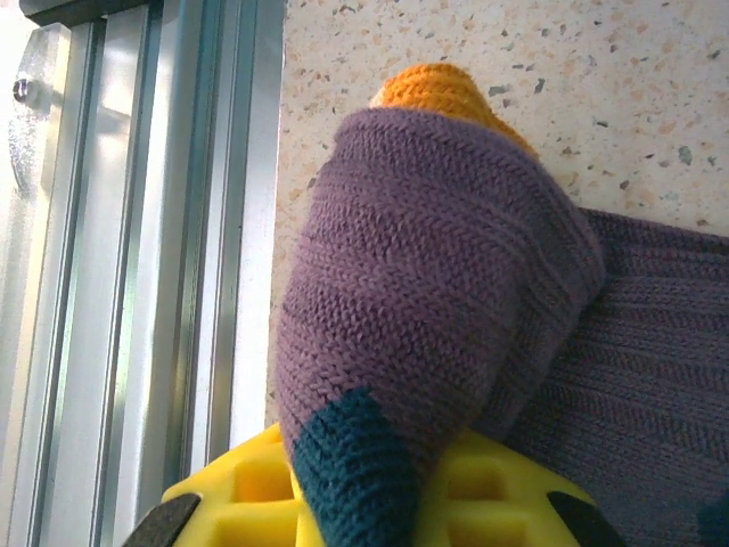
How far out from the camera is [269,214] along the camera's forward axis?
162mm

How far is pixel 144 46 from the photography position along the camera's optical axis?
0.570 ft

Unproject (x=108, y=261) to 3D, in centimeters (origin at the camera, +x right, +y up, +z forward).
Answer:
(-9.5, 0.6, 16.4)

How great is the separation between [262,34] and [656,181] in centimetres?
14.9

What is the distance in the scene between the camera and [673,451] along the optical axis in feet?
0.280

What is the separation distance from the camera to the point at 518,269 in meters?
0.069

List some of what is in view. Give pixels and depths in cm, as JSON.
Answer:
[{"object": "orange cuff", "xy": [433, 91], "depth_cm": 7.4}]

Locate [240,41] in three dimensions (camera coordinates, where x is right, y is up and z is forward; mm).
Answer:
(-50, 95, 178)

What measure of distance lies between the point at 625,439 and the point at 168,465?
142 mm

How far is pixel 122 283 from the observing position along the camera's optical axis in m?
0.160

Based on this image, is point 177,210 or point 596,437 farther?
point 177,210

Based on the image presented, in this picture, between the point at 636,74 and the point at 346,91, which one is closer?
the point at 636,74

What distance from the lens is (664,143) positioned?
0.341 feet

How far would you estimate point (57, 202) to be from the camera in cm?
17.8

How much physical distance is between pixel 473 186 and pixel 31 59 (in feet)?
0.732

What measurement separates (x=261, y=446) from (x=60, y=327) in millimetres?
133

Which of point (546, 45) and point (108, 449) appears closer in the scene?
point (546, 45)

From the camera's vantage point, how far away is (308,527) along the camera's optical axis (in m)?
0.057
